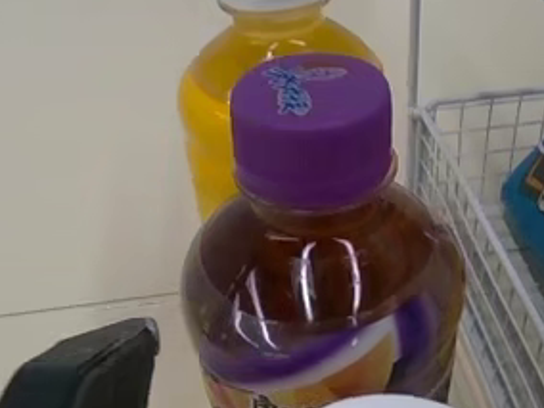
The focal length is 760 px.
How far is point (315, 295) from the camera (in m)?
0.141
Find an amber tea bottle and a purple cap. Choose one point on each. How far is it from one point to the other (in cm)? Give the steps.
Amber tea bottle: at (324, 280), depth: about 14.1 cm
Purple cap: at (311, 112), depth: about 12.9 cm
Gap across the image: about 2.9 cm
Depth gap = 14.1 - 12.9 = 1.2 cm
Straight-line distance = sqrt(gap across the image^2 + depth gap^2) = sqrt(2.9^2 + 1.2^2) = 3.1 cm
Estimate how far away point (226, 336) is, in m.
0.145
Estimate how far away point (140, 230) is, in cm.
34.8
